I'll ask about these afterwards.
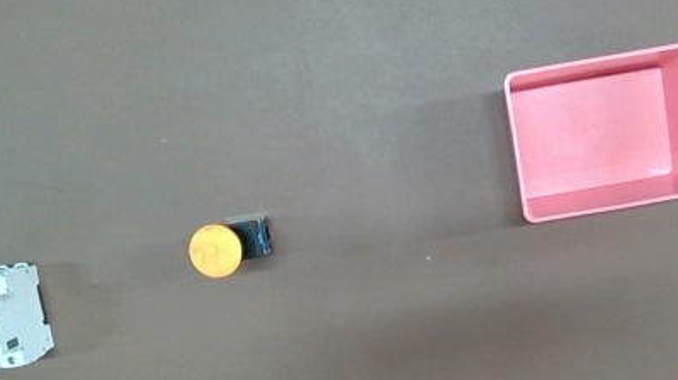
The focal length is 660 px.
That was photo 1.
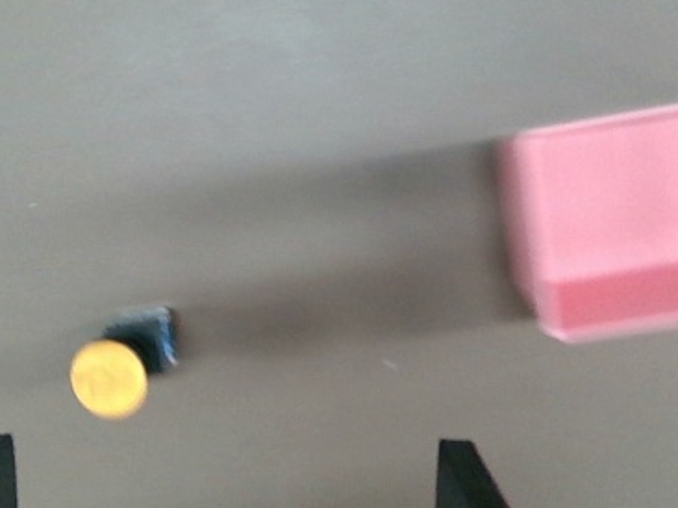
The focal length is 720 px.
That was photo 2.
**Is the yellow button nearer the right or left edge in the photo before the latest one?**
left

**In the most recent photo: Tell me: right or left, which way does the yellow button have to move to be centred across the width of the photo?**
right

